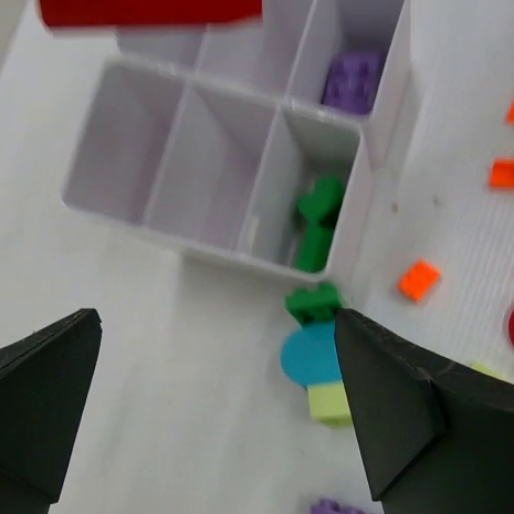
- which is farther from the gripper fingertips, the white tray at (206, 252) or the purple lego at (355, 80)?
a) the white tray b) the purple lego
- b
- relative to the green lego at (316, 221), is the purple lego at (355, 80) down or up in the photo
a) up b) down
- a
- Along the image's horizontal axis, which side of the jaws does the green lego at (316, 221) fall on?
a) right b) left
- a
